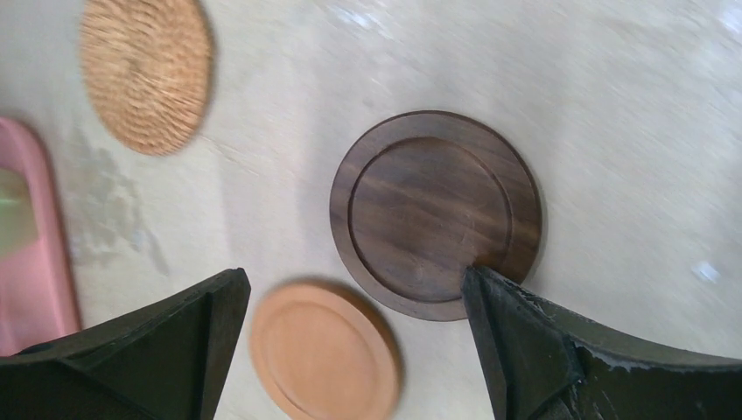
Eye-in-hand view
Locate the woven disc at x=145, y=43 relative to the gripper fingertips. Express the answer as x, y, z in mm on the camera axes x forward, y left, z up.
[50, 115, 116]
